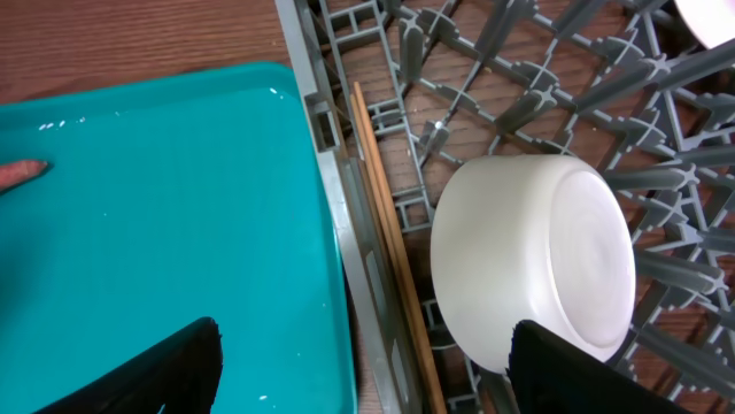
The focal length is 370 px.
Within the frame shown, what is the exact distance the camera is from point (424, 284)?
266 millimetres

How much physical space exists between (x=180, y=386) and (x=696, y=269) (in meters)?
0.237

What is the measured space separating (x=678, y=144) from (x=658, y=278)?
86mm

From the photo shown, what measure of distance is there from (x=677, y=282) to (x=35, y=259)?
465mm

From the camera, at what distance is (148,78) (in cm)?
30.1

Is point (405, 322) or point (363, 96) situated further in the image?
point (363, 96)

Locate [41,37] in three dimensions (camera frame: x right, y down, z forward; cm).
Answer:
(-27.2, -14.1, 31.2)

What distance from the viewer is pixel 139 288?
0.303m

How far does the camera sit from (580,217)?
160 mm

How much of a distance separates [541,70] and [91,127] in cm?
34.5

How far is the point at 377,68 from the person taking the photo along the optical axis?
0.272m

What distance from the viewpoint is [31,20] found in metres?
0.312

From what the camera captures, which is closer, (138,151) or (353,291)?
(353,291)

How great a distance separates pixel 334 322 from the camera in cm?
28.3

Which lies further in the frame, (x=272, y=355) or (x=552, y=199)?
(x=272, y=355)

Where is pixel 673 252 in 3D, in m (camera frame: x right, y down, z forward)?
(0.201, 0.031, 0.239)

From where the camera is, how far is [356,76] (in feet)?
0.900

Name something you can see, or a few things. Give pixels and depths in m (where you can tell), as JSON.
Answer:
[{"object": "wooden chopsticks", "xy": [391, 253]}, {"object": "white bowl", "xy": [534, 265], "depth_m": 0.145}]
